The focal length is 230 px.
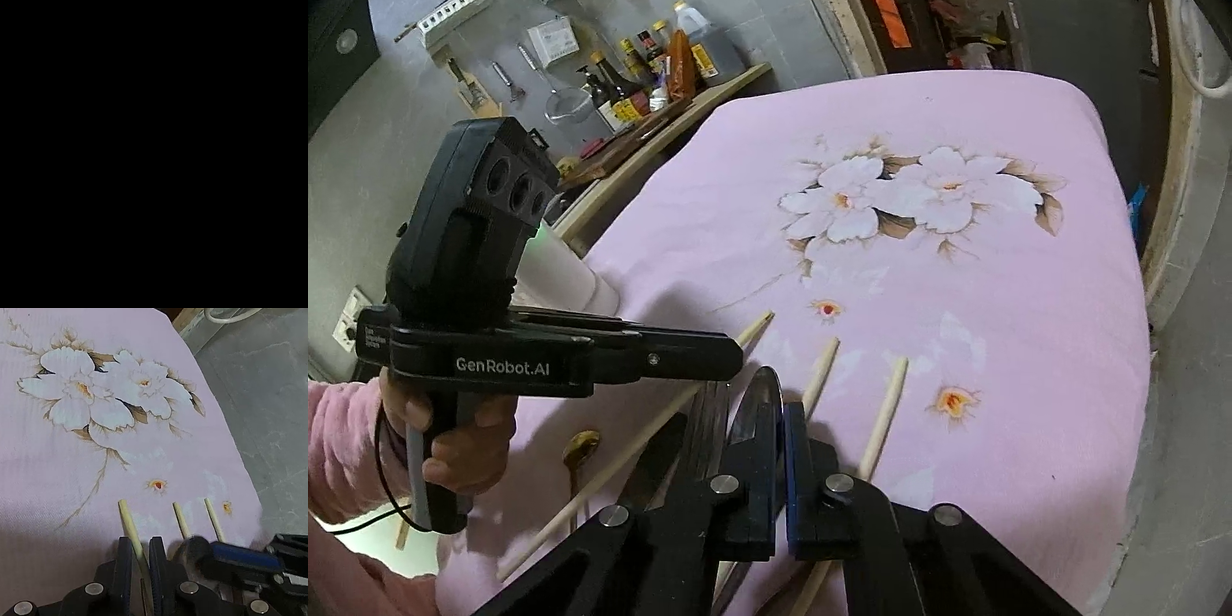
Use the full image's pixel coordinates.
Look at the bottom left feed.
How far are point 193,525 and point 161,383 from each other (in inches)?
5.83

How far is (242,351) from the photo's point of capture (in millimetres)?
700

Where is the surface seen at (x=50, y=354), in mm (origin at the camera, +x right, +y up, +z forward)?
(-88, 96, 170)

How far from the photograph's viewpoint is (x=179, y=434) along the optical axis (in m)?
0.204

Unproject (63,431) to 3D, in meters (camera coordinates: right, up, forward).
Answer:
(-0.058, 0.020, 0.140)

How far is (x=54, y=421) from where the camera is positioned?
0.141 meters

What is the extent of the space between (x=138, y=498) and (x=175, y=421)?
9.4cm

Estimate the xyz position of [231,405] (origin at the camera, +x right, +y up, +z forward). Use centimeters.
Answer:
(26.9, 20.0, 75.5)

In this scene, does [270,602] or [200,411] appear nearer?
[270,602]

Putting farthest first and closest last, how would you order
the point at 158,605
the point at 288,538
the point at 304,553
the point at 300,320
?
1. the point at 300,320
2. the point at 288,538
3. the point at 304,553
4. the point at 158,605

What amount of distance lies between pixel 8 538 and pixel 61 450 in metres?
0.062

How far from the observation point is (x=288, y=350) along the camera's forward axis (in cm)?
55.9

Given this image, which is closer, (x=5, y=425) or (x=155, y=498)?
(x=5, y=425)

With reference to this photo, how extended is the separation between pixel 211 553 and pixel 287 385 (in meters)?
0.650

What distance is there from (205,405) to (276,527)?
1.755 ft

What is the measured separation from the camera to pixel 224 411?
779 mm

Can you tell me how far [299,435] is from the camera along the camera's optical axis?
0.558 m

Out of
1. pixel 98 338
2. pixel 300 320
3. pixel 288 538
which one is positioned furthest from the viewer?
pixel 300 320

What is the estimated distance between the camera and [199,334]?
78.6 centimetres

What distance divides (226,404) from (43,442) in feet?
2.447

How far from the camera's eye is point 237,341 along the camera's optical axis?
0.709m

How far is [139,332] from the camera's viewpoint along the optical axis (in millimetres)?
265

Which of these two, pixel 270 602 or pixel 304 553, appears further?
pixel 304 553
